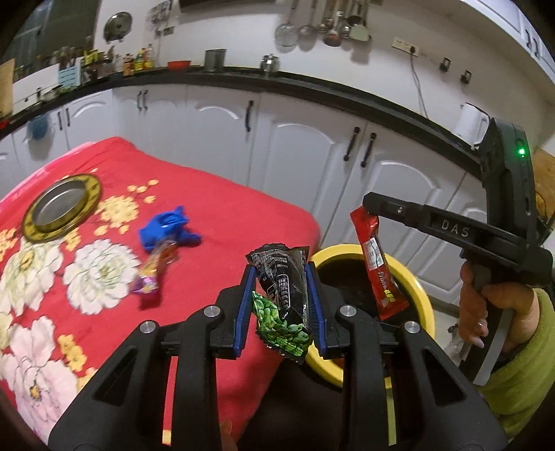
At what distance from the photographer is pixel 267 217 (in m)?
0.326

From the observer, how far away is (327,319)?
7.3 centimetres

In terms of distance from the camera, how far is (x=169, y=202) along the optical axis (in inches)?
12.02

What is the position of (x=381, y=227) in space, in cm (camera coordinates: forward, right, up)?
(77.0, 40.9, -2.7)

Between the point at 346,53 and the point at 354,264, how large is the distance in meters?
1.141

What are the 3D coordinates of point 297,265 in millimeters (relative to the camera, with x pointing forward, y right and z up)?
(119, 12, -25)

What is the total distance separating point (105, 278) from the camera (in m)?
0.185

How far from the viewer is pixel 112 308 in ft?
0.536

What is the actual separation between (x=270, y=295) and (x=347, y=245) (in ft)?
1.029

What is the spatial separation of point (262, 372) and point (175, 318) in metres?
0.100

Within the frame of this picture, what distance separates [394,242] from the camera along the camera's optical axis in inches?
30.49

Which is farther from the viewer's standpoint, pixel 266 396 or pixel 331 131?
pixel 331 131

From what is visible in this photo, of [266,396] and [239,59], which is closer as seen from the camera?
[266,396]

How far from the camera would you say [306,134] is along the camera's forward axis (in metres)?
0.705

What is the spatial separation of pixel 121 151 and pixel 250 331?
0.496m

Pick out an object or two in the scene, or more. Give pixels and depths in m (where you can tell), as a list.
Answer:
- red wrapper [378, 267]: 0.178 m
- red flowered tablecloth [225, 215]: 0.311 m
- gold-rimmed metal plate [61, 208]
- crumpled blue wrapper [169, 228]: 0.233 m
- orange-purple wrapper [153, 274]: 0.186 m
- yellow-rimmed bin [416, 281]: 0.346 m

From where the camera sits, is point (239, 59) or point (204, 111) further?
point (239, 59)

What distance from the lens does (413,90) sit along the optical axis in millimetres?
822
